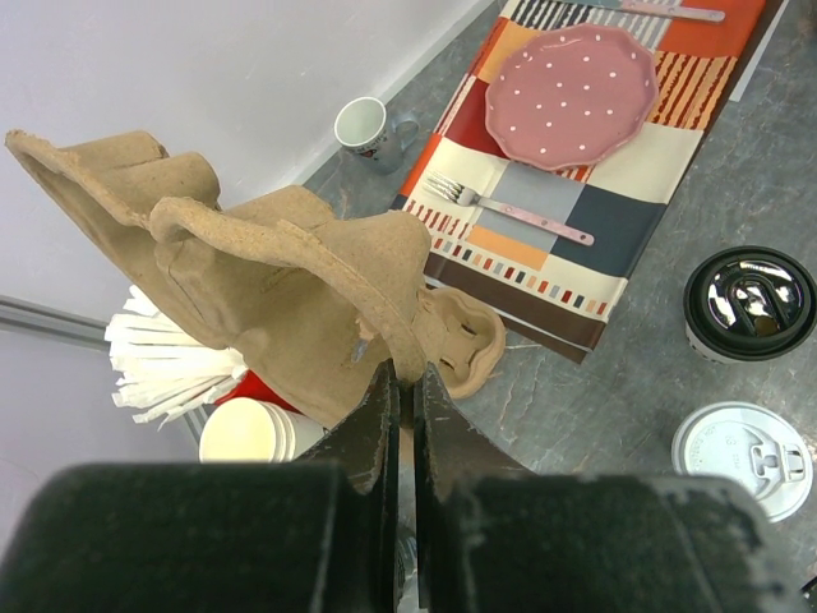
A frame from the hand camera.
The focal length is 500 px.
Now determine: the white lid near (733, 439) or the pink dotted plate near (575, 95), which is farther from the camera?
pink dotted plate
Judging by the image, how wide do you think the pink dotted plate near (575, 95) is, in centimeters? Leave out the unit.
19.2
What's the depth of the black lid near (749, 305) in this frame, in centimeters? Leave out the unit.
36.8
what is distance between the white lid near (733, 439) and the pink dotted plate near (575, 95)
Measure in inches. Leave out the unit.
16.6
